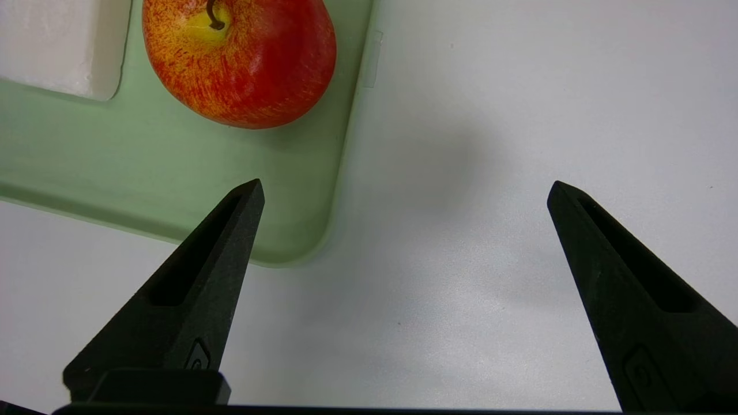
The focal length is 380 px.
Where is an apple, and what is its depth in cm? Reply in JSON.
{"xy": [242, 52], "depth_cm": 14.2}
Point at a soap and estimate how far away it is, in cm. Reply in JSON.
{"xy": [62, 35], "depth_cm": 19.7}
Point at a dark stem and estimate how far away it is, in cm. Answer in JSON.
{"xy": [216, 25], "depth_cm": 15.0}
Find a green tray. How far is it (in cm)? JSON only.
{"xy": [124, 163], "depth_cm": 22.8}
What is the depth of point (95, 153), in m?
0.23
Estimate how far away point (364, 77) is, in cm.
20.8
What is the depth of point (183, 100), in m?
0.16
